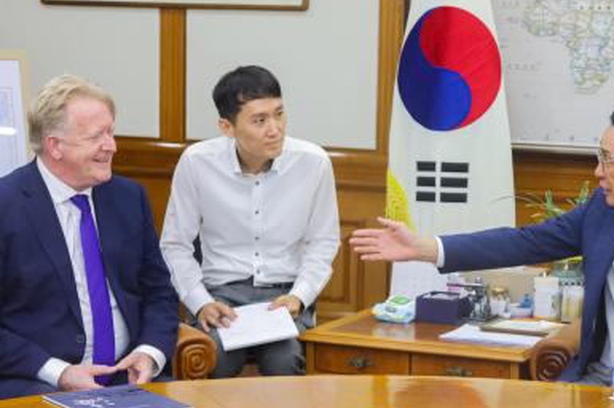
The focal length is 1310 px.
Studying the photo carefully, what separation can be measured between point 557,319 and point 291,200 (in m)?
0.94

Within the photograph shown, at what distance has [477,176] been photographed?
4924mm

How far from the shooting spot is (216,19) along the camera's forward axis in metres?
5.72

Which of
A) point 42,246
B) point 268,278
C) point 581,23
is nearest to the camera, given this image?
point 42,246

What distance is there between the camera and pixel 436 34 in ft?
16.1

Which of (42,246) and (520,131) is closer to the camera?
(42,246)

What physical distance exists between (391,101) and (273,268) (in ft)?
4.85

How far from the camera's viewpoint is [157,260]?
3609mm

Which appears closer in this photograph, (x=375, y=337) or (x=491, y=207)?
(x=375, y=337)

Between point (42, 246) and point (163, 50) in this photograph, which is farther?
point (163, 50)

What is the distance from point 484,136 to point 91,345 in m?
2.03

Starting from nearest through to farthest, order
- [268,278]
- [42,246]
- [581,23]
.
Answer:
[42,246] < [268,278] < [581,23]

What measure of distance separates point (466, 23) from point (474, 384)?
2.34 meters

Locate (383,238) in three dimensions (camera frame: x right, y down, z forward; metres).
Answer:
(0.20, 0.09, 3.39)

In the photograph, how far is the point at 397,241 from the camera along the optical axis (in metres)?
3.40

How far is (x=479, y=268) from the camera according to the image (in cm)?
357

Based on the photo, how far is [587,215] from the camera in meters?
3.46

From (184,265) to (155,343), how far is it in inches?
31.9

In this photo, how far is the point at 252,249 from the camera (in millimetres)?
4273

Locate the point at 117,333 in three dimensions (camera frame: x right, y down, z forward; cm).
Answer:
(-50, 34, 347)

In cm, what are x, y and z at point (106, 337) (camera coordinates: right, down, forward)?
(-52, 34, 339)

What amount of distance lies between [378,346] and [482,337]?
0.31 m

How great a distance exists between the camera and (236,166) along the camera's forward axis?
13.9 ft
